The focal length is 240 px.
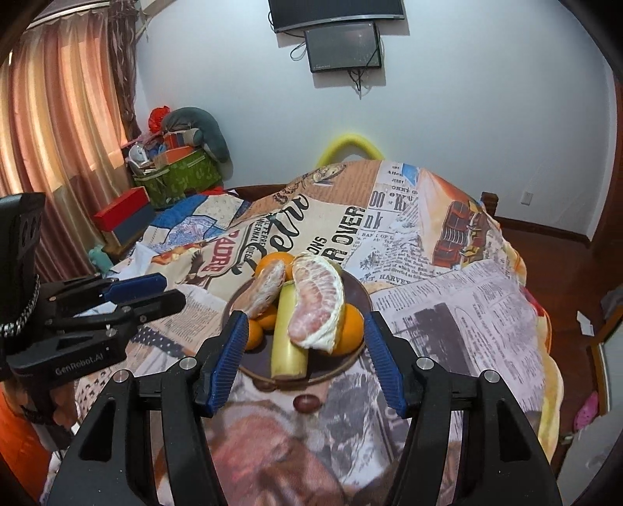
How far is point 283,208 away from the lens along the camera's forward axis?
1.698 ft

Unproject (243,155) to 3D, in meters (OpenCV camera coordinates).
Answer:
(-0.437, -0.739, 1.582)

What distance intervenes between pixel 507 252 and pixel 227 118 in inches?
67.64

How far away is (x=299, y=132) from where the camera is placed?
136.9cm

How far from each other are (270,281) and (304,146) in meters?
1.369

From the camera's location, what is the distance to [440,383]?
63 mm

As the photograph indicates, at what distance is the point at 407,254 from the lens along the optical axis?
1.215 ft

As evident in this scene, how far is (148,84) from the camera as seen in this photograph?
1329 mm

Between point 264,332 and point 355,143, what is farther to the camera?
point 355,143

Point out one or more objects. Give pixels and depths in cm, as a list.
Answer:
- banana (286,343): 22.1 cm
- dark round plate (358,290): 31.2 cm

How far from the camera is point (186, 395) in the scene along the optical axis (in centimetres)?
6.1

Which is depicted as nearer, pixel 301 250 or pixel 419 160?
pixel 301 250

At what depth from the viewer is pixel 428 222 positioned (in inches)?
17.45

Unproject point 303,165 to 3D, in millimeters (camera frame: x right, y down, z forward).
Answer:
(-6, -613, 1512)

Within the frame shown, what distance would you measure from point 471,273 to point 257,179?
1605 mm

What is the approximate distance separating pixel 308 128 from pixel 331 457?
1531 millimetres

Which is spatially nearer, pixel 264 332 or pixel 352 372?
pixel 352 372

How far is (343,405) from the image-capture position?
0.668 feet
